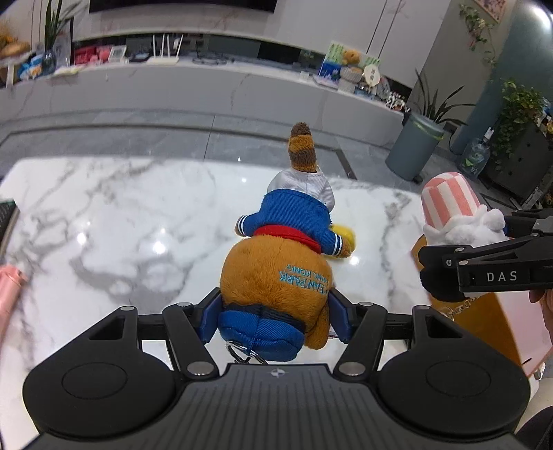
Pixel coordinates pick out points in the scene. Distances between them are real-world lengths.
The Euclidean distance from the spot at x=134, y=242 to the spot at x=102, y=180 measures 6.3 in.
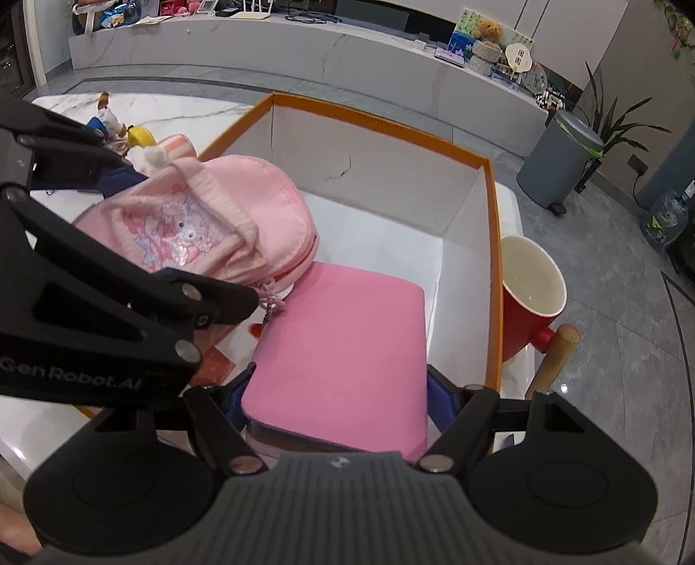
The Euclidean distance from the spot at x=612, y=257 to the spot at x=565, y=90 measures 36.3 in.
